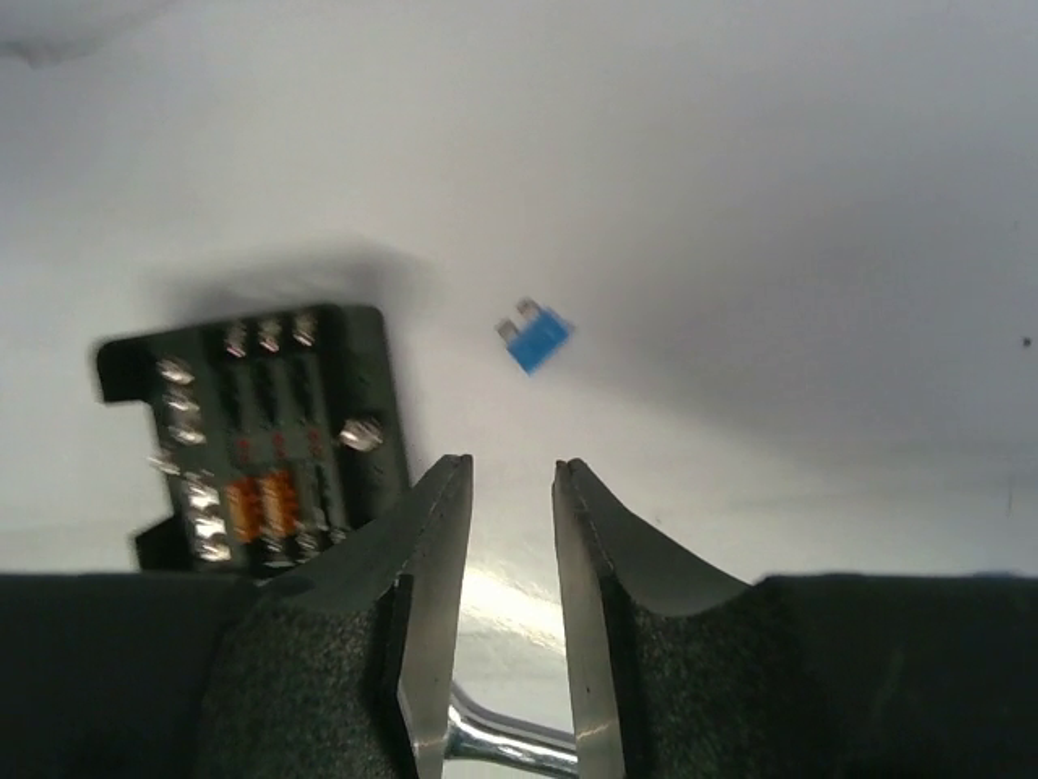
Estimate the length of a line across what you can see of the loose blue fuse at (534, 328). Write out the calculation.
Real span ≈ 2.0 cm
Opposite edges: (510, 354), (553, 310)
Span in the image = √((553 - 510)² + (354 - 310)²) = 62 px
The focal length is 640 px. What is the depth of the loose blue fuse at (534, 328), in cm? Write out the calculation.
Distance from the camera = focal length · real span / span in the image = 640 · 2.0 / 62 = 20.6 cm
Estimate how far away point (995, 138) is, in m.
0.18
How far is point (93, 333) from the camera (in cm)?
23.7
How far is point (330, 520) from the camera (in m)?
0.20
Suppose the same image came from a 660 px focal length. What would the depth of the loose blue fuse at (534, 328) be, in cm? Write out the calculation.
Distance from the camera = focal length · real span / span in the image = 660 · 2.0 / 62 = 21.3 cm
